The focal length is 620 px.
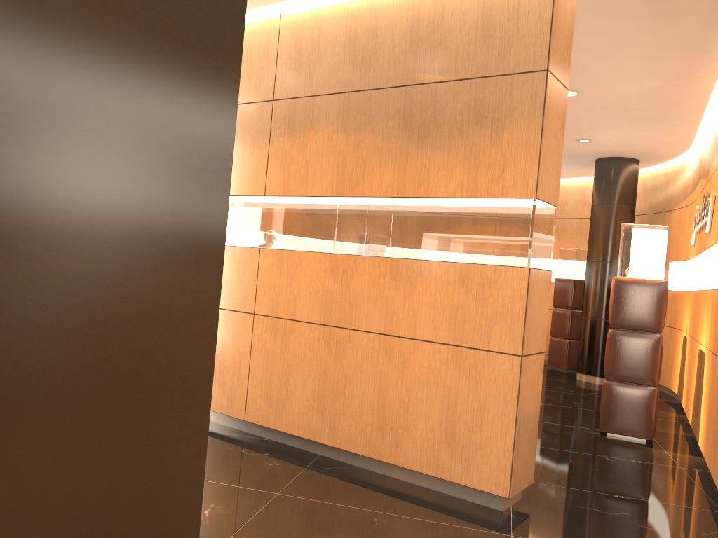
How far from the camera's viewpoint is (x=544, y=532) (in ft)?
11.2

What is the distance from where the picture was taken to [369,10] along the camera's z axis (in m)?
4.34

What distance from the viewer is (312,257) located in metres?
4.52

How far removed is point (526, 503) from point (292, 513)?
4.87 ft

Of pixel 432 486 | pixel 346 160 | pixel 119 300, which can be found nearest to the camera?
pixel 119 300

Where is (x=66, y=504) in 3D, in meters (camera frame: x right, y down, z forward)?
(-0.31, 0.25, 0.65)

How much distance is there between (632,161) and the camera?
355 inches

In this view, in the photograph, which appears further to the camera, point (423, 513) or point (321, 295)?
point (321, 295)

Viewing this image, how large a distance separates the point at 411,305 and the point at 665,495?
2.19 metres

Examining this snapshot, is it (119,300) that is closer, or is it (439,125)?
(119,300)

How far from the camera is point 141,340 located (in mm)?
711

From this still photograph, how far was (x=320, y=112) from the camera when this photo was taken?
4.54 m

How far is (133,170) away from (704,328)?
611 centimetres

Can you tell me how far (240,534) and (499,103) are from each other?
2.80 m

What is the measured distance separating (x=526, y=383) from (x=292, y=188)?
2199 mm

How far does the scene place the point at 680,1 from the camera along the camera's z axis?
4115 millimetres

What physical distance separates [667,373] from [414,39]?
6.62 metres

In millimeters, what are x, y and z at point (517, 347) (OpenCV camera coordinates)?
(924, 459, 3616)

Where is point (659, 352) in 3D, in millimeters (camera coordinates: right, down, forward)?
(2732, 755, 5653)

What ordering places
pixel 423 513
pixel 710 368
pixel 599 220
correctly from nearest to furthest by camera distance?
1. pixel 423 513
2. pixel 710 368
3. pixel 599 220

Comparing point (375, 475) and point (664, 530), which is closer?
point (664, 530)

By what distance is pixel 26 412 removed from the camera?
61 cm

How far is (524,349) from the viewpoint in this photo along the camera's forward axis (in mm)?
3606
